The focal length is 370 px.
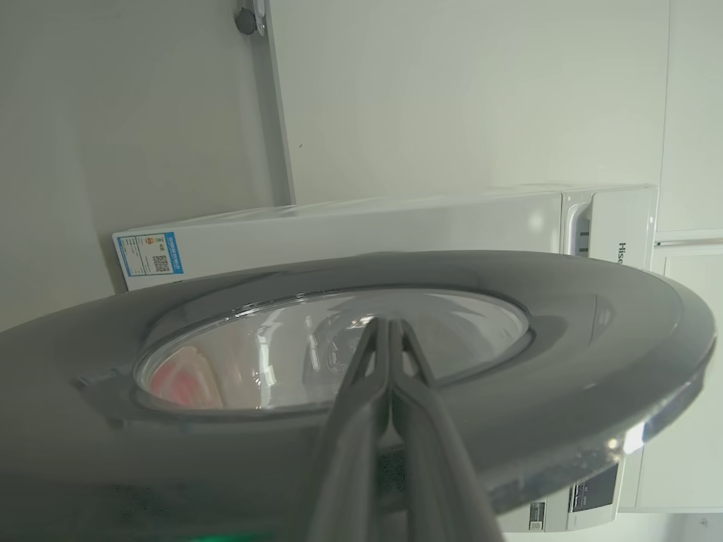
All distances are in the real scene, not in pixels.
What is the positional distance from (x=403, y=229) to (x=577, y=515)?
51.2cm

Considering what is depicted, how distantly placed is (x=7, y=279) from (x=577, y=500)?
0.830 meters

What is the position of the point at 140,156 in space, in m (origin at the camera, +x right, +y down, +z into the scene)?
(-0.404, -0.209, 0.679)

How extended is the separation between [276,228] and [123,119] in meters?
0.391

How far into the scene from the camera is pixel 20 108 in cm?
47.7

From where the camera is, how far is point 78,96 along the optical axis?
1.843 ft

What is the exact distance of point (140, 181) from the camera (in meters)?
0.676

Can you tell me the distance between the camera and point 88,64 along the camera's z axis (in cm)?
58.1

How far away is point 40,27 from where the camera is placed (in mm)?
504

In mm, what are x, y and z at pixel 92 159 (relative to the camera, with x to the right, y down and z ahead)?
(-422, -174, 580)

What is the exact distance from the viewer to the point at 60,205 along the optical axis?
52.5cm

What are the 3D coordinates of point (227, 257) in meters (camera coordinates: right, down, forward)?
(-0.191, -0.018, 0.537)

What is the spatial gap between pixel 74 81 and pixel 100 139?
3.51 inches

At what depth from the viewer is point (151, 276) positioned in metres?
0.568

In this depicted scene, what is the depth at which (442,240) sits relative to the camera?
46.6 cm

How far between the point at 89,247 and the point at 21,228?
3.94 inches

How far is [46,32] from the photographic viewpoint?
51.2 centimetres

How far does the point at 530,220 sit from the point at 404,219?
0.512 ft
